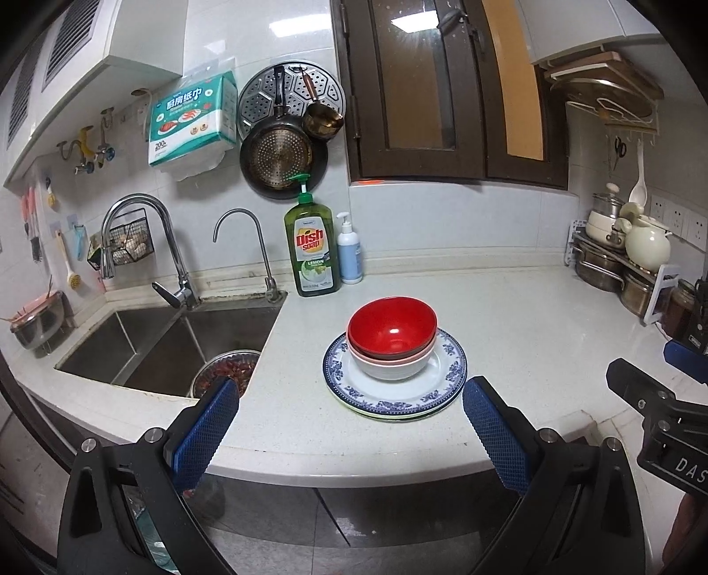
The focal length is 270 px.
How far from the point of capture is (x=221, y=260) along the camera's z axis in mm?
712

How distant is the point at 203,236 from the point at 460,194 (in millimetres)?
708

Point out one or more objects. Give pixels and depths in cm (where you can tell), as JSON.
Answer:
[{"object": "tabletop", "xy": [509, 318], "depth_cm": 47.9}, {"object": "sink", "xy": [146, 341]}]

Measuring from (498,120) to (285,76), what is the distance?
58.2 centimetres

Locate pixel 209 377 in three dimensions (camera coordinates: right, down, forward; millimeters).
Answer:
(-367, 199, 620)

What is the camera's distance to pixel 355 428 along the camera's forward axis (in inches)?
12.18

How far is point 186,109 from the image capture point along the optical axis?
1.387ft

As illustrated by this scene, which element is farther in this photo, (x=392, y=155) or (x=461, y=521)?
(x=392, y=155)

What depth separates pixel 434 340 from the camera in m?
0.328

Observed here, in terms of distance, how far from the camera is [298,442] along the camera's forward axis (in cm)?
29.4

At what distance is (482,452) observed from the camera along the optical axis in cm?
25.2

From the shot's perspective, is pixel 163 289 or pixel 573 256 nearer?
pixel 163 289

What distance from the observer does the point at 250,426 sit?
0.317 metres

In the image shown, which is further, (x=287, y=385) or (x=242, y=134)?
(x=242, y=134)

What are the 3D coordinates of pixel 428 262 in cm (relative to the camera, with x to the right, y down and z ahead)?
(20.6, -10.1, 69.8)

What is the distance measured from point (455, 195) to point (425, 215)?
0.099 meters

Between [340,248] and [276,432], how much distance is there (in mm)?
438

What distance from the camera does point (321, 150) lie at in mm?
556
